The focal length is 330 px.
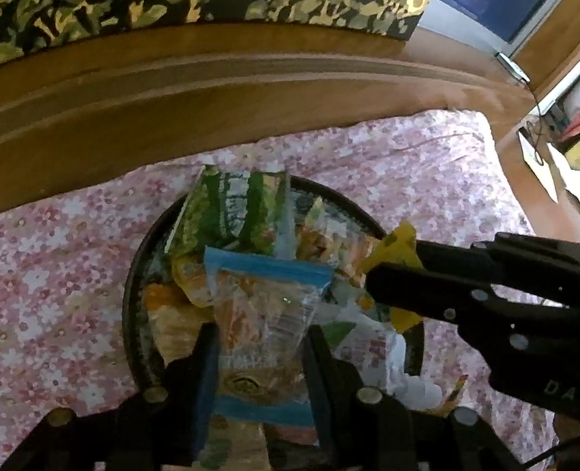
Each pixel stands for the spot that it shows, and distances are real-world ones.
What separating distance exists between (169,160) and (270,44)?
89 mm

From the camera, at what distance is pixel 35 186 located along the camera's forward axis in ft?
0.392

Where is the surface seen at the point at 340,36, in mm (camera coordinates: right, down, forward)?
(39, -144, 200)

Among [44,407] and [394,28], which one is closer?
[44,407]

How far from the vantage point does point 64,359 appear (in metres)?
0.118

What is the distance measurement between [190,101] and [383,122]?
0.574 feet

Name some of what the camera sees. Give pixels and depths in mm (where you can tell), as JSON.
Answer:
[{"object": "dark round tray", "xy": [133, 312], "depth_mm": 132}, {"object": "clear blue-edged snack bag", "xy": [262, 312]}]

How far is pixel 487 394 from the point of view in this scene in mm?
202

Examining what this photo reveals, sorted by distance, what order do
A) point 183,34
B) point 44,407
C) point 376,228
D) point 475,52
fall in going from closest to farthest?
point 44,407, point 183,34, point 376,228, point 475,52

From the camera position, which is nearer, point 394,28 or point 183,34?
point 183,34

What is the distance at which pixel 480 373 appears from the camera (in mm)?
208

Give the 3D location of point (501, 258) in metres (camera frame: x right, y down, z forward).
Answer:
(0.105, 0.010, 0.135)

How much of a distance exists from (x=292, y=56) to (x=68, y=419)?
0.193 meters

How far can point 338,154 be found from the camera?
0.743 ft

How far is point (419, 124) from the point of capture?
28.0 centimetres

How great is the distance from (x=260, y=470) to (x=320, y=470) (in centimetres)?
4.4

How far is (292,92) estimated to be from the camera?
179 millimetres

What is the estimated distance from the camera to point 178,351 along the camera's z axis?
12.4cm
